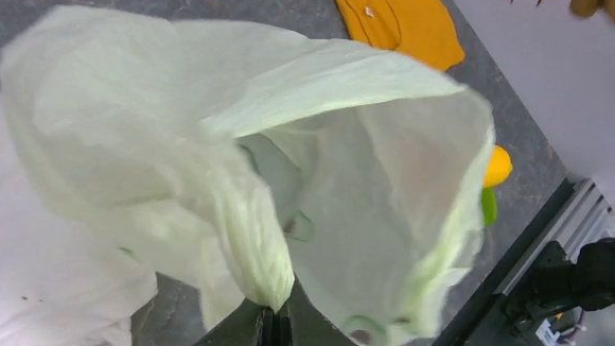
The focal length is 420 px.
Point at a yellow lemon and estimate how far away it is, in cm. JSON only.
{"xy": [501, 167], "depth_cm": 55.3}
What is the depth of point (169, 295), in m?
0.45
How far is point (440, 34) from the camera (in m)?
0.72
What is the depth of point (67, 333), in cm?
38.1
